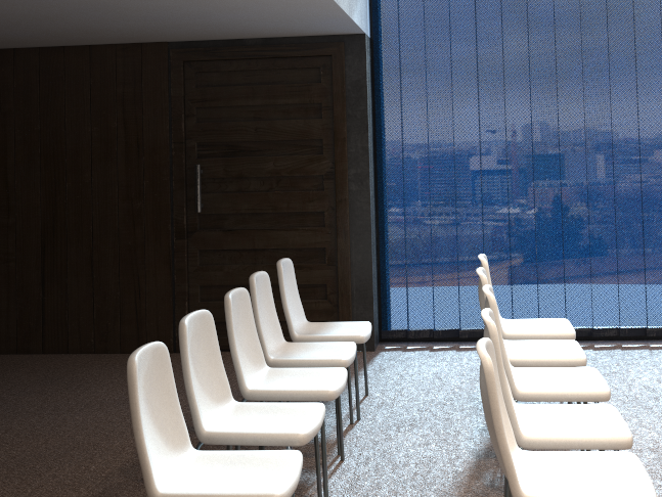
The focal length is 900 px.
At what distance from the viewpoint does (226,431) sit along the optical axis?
3709 millimetres

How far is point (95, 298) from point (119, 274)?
0.87 ft

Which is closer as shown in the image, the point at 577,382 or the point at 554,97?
the point at 577,382

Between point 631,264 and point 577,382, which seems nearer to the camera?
point 577,382

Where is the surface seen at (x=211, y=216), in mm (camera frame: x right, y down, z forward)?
(-947, -264, 7218)

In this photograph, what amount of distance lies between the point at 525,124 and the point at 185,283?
296 cm

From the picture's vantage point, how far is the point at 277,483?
3150mm

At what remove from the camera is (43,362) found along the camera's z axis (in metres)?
7.21

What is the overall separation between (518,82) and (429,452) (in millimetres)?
3285

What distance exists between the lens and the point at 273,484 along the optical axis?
3.14 metres

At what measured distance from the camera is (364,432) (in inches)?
204

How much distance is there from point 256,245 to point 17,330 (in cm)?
205

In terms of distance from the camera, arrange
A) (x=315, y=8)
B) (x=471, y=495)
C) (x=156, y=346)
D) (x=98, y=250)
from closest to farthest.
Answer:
1. (x=156, y=346)
2. (x=471, y=495)
3. (x=315, y=8)
4. (x=98, y=250)

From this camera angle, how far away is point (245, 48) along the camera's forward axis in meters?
6.97

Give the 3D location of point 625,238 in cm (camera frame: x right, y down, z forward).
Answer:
(228, -7, 691)

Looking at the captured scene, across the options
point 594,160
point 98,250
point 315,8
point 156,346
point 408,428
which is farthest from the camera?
point 98,250

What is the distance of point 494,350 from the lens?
3.47m

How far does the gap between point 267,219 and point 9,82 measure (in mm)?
2387

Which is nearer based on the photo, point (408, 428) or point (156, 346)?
point (156, 346)

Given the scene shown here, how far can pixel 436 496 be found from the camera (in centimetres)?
422

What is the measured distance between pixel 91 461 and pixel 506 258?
3541mm

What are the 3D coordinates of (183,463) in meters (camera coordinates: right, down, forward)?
(-0.52, 0.75, 3.38)

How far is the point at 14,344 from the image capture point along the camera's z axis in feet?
24.7
